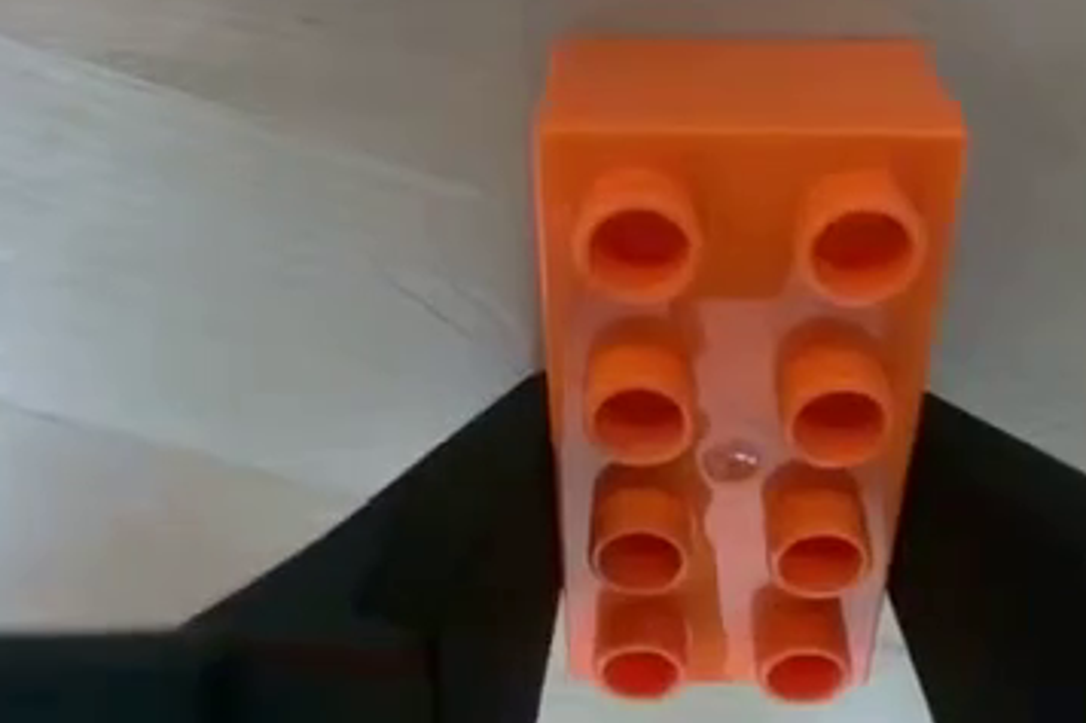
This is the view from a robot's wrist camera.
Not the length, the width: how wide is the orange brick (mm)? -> The real width of the orange brick is roughly 32 mm.
